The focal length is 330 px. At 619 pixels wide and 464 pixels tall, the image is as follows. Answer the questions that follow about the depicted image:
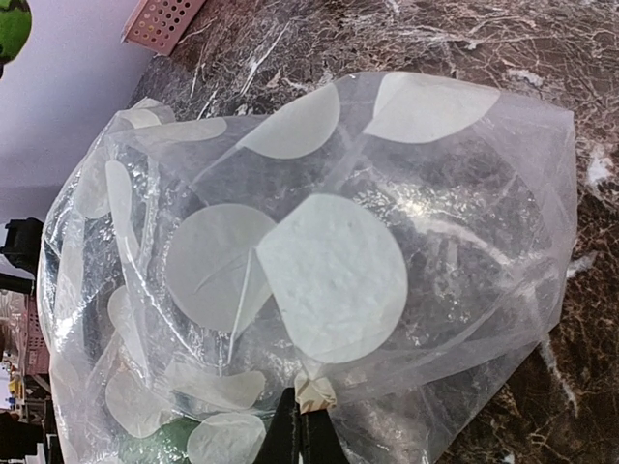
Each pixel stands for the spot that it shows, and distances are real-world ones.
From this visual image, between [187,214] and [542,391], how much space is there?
0.154 metres

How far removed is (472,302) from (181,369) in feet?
0.387

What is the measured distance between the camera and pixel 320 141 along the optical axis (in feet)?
0.474

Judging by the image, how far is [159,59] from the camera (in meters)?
0.509

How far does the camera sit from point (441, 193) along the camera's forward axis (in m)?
0.114

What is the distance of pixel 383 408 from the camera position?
0.105 m

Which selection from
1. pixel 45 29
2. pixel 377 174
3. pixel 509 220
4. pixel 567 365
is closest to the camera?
pixel 567 365

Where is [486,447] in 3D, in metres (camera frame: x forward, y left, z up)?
(0.082, -0.062, -0.071)

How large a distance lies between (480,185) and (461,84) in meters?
0.047

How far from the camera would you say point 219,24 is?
0.336 metres

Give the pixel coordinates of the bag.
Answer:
(329, 261)

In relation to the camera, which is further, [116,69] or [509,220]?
[116,69]

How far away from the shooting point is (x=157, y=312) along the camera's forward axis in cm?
13.4

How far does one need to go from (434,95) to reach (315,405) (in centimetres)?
12.2

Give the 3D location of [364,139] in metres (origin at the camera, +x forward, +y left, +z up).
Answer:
(0.136, -0.027, 0.040)

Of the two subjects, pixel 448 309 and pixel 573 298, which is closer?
pixel 573 298

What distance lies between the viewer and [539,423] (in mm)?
73

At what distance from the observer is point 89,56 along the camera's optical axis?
20.51 inches
